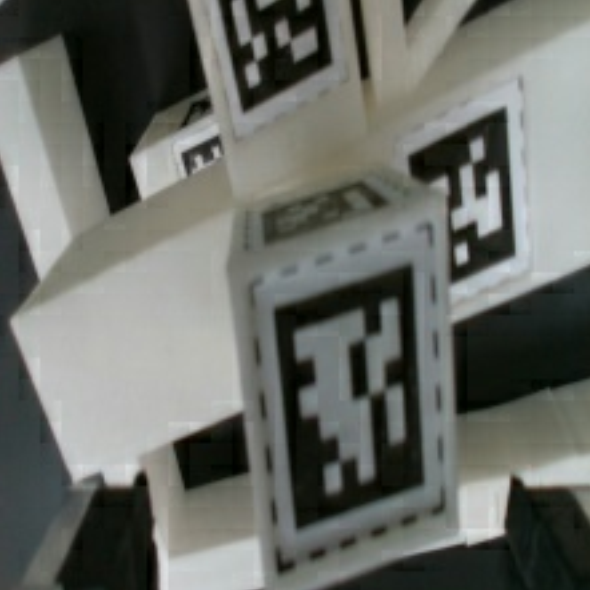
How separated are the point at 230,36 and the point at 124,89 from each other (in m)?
0.13

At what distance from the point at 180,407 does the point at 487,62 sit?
0.09 metres

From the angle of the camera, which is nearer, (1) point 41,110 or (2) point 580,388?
(1) point 41,110

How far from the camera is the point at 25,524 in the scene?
0.28 meters

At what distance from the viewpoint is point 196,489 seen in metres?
0.26

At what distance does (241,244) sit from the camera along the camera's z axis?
0.217 ft

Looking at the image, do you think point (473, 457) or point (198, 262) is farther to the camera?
point (473, 457)

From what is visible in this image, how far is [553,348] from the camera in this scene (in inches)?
8.24

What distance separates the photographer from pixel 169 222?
107 millimetres

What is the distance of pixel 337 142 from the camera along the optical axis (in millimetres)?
91

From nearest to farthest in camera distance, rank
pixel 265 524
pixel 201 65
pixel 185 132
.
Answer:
1. pixel 265 524
2. pixel 185 132
3. pixel 201 65

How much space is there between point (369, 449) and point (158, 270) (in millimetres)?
61

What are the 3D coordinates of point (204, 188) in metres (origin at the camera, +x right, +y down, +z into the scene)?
(-0.024, -0.016, 0.114)

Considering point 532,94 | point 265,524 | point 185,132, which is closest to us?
point 265,524

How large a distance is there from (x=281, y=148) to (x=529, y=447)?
0.17 metres

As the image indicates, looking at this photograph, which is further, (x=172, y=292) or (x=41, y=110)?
(x=41, y=110)

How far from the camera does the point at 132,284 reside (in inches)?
4.09

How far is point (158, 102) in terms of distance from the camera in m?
0.20

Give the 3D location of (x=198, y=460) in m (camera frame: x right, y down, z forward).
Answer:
(-0.057, 0.055, 0.251)

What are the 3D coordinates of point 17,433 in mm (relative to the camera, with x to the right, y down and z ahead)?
(-168, 47, 259)

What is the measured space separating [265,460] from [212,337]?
46mm

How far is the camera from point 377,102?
9.5 centimetres

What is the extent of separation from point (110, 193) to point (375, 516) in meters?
0.19
